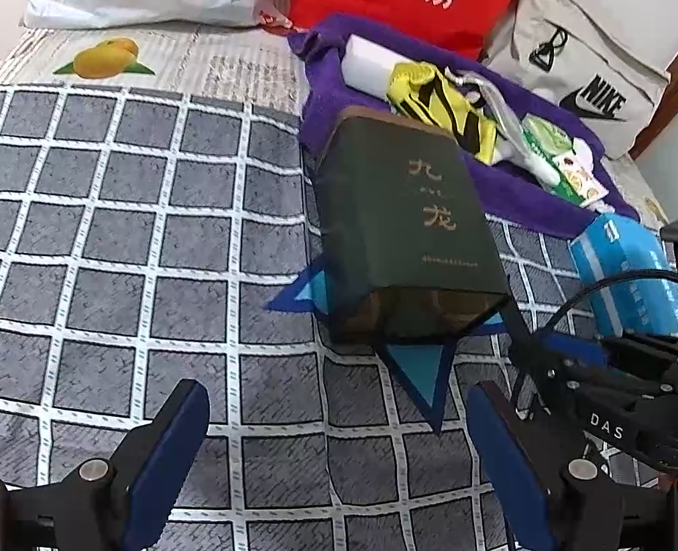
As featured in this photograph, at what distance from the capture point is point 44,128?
0.20m

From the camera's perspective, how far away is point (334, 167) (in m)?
0.22

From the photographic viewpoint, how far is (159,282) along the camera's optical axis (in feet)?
0.63

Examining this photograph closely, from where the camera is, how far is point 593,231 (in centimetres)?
30.7

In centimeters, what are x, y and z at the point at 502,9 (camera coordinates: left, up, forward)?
(-18.3, 29.7, 36.4)

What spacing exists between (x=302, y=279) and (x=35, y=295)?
14.0 cm

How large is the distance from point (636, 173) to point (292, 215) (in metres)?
0.65

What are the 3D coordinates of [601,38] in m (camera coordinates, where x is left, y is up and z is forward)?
(-0.345, 0.313, 0.394)

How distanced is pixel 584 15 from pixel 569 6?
0.03 m

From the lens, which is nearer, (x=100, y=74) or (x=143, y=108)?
(x=143, y=108)

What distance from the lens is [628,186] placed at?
0.50 metres

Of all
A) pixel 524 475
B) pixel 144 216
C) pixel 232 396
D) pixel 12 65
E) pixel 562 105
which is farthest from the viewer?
pixel 562 105

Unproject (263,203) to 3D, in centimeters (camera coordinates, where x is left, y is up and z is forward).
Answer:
(4.3, 4.2, 23.3)

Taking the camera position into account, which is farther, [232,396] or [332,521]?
[232,396]

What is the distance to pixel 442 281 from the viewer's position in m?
0.17

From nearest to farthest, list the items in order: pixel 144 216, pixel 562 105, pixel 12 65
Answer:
pixel 144 216
pixel 12 65
pixel 562 105

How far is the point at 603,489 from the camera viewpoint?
6.1 cm

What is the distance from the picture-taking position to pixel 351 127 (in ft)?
0.70

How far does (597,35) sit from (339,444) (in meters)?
0.56

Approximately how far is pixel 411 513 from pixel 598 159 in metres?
0.43

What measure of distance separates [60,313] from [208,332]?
0.07 metres

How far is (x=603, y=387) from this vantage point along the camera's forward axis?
168 mm

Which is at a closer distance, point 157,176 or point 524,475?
point 524,475
